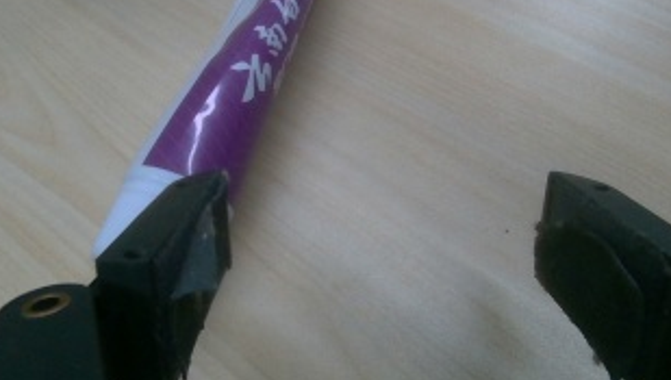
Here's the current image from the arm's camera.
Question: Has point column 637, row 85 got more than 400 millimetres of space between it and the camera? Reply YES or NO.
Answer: NO

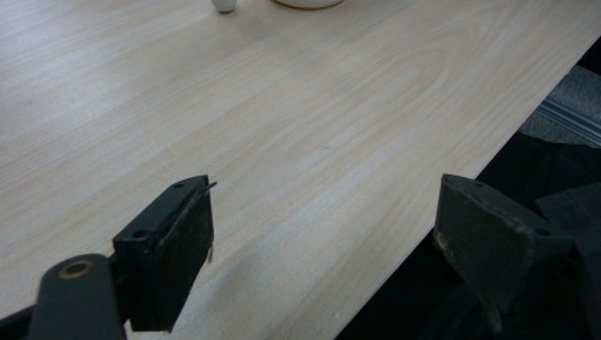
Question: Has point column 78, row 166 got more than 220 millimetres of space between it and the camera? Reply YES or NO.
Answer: NO

